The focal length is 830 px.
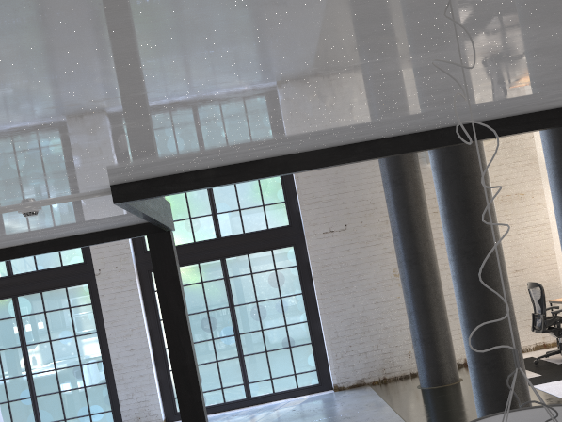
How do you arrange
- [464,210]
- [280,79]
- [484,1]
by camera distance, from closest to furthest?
1. [484,1]
2. [280,79]
3. [464,210]

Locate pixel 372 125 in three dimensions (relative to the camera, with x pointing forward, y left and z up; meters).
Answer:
(3.39, -0.37, 0.34)

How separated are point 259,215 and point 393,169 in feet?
8.19

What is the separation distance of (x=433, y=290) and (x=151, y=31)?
30.5 feet

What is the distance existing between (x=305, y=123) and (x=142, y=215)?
159 cm

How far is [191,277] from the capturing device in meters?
12.3

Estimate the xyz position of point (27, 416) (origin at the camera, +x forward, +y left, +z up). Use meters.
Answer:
(12.14, 3.63, -2.96)

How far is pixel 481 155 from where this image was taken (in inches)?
305

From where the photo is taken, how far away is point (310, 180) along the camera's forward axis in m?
12.2

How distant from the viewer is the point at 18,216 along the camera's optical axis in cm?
423

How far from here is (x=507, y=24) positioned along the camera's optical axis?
7.12 ft

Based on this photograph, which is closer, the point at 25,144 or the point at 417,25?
the point at 417,25

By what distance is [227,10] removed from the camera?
5.60 feet

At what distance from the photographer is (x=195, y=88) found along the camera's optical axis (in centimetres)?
228

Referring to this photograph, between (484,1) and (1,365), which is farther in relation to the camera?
(1,365)

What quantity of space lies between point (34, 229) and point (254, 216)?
24.9 ft

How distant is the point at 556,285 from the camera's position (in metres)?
12.1

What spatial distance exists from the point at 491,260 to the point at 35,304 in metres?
7.26

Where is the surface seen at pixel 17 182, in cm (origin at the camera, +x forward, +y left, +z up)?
(326, 99, 10)

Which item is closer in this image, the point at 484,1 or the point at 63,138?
the point at 484,1

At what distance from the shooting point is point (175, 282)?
558 centimetres

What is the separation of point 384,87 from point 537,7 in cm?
71

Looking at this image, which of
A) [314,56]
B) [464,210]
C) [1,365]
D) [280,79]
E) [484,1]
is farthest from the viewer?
[1,365]
